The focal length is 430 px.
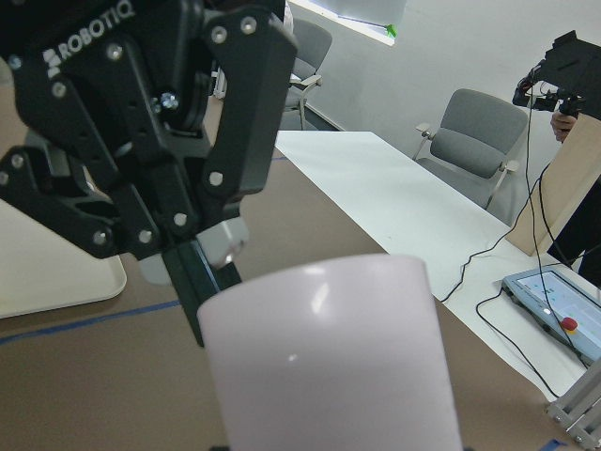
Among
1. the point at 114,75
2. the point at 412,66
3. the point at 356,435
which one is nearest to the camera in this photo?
the point at 356,435

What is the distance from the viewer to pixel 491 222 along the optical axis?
136.7 centimetres

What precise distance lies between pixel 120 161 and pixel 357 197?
44.37 inches

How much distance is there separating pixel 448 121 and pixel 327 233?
6.667 ft

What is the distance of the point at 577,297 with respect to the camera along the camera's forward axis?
1.059 m

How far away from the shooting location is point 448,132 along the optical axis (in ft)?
8.511

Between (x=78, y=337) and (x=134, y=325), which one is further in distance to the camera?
(x=134, y=325)

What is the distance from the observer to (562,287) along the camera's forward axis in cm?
108.3

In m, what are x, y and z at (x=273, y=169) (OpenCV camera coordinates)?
(-0.067, -0.131, 1.041)

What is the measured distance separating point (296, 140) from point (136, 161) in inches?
54.14

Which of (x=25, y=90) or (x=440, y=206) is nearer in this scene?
(x=25, y=90)

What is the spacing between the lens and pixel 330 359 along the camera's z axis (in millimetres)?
107

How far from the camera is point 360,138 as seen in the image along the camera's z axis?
1704 mm

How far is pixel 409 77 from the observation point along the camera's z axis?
3.056m

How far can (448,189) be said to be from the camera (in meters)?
1.503

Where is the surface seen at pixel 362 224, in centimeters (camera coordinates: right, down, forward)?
(16.2, 0.0, 114.9)

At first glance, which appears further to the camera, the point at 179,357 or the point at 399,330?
the point at 179,357

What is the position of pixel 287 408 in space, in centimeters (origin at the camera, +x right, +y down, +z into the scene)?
(-0.3, 4.7, 11.0)

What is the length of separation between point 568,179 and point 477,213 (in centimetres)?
29.9

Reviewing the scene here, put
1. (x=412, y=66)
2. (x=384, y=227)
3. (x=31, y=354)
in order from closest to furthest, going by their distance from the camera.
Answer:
(x=31, y=354), (x=384, y=227), (x=412, y=66)

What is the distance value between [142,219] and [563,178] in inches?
48.96

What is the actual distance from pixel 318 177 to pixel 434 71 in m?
1.989

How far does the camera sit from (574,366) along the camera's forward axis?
885 mm
